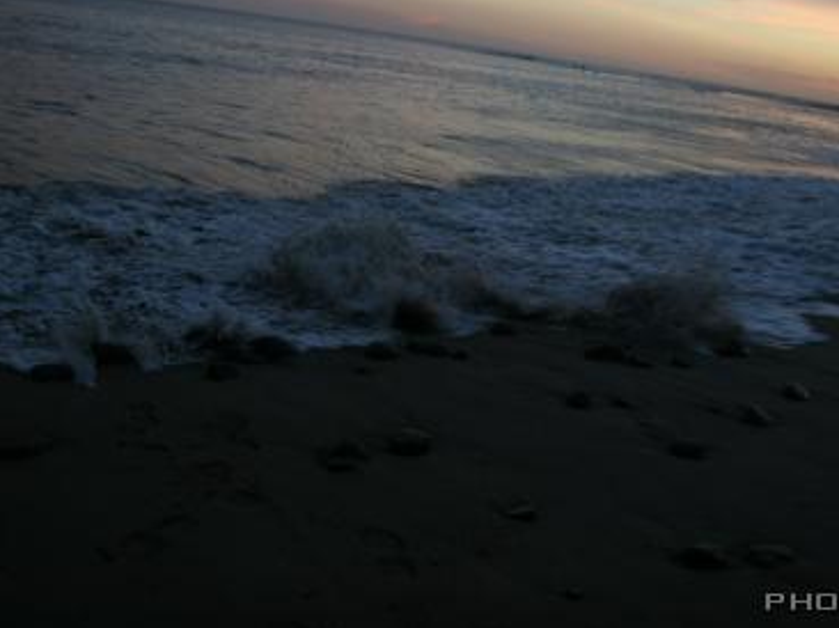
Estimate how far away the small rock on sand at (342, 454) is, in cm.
352.9
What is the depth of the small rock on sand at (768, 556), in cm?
308.4
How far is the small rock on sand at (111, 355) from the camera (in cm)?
436.3
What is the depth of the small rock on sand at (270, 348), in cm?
476.2
